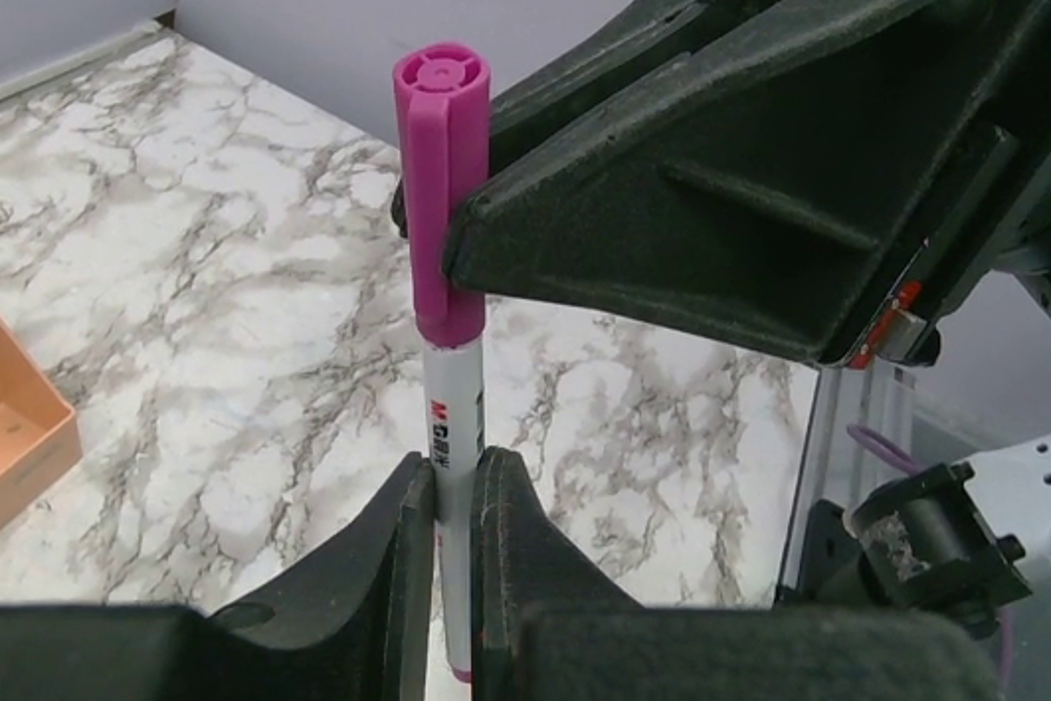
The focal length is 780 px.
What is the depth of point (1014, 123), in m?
0.128
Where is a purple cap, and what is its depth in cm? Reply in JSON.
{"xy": [442, 80], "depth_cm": 10.0}
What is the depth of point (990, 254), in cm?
13.7
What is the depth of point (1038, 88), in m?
0.126
